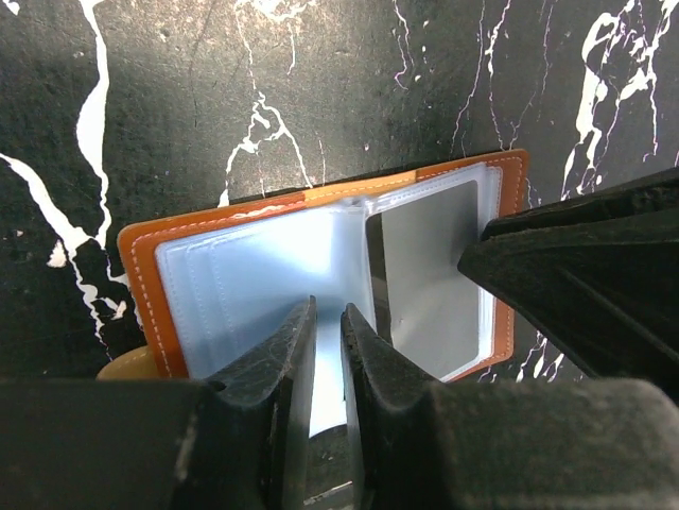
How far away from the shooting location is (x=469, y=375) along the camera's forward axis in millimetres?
216

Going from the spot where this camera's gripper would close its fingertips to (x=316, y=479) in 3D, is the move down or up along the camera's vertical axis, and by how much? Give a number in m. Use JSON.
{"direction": "down", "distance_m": 0.085}

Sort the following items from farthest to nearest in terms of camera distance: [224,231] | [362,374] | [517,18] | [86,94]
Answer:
[517,18]
[224,231]
[86,94]
[362,374]

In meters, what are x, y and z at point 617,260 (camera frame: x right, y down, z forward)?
(0.083, 0.001, 0.119)

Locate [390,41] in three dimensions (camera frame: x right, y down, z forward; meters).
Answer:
(0.019, -0.070, 0.133)

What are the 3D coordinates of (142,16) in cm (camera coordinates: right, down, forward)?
(-4.7, -6.0, 10.3)

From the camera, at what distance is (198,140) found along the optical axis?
119mm

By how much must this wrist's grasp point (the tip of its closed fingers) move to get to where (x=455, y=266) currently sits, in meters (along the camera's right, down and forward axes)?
(0.053, -0.015, 0.024)

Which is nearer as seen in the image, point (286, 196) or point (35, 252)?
point (35, 252)

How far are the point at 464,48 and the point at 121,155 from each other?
0.389 feet

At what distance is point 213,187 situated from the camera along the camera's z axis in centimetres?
12.6

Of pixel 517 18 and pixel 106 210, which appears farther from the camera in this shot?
pixel 517 18

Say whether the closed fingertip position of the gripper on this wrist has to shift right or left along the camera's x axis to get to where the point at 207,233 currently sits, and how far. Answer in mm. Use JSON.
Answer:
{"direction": "left", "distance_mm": 36}

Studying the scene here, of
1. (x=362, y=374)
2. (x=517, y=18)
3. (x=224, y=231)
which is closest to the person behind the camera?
(x=362, y=374)

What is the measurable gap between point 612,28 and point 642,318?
129 mm

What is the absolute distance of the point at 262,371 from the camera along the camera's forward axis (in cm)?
8.3

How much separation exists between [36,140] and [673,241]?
16.5cm

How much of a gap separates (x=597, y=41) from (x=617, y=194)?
0.261ft

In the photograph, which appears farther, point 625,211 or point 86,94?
point 625,211

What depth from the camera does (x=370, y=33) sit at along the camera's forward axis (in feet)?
0.425

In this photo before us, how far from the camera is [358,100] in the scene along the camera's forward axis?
136 mm

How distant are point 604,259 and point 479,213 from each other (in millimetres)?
56

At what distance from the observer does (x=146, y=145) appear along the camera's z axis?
0.114 m

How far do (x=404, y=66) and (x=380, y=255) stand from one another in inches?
2.60

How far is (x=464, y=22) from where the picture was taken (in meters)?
0.142

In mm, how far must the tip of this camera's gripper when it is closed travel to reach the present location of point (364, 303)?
19

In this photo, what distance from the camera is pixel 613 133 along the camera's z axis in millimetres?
197
